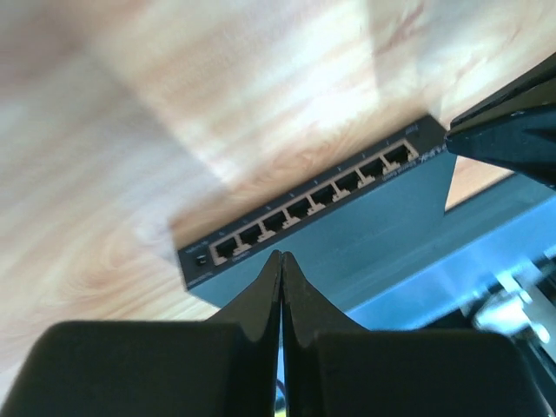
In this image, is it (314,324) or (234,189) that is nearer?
(314,324)

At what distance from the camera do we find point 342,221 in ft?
0.603

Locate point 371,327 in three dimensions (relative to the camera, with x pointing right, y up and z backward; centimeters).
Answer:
(14.2, -18.8, -54.8)

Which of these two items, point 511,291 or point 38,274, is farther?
point 511,291

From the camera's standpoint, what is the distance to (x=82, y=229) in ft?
0.485

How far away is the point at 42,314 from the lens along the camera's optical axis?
184 millimetres

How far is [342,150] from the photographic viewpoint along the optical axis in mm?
177

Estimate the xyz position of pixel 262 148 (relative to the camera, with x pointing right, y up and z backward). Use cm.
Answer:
(-1.0, 2.8, -15.3)

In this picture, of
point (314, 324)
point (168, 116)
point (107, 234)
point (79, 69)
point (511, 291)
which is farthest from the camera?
point (511, 291)

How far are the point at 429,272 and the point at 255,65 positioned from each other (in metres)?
0.384

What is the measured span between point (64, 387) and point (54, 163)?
11.4 cm

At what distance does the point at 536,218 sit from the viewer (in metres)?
0.433

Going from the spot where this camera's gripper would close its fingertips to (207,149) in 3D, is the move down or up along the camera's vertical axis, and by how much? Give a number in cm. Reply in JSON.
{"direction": "up", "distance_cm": 4.6}

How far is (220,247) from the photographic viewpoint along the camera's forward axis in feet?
0.600

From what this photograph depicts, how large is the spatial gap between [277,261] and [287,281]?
0.023 m

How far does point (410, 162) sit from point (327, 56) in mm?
73

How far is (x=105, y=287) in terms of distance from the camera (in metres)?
0.188

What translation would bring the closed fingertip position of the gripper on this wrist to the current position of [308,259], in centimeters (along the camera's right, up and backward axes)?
(1.6, -0.9, -5.7)

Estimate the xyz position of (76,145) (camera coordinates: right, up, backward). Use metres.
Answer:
(-0.072, 0.023, -0.117)

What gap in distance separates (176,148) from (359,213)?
0.332 feet

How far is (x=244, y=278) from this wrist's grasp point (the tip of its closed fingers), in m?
0.048

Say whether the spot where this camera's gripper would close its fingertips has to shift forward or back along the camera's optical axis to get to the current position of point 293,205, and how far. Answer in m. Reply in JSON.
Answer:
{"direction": "forward", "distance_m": 0.031}

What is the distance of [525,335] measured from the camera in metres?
0.918

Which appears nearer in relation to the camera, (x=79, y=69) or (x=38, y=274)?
(x=79, y=69)

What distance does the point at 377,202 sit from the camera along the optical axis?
0.184 meters

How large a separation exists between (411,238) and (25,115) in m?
0.232

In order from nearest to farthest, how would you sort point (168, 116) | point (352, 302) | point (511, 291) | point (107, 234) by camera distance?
point (168, 116) → point (107, 234) → point (352, 302) → point (511, 291)
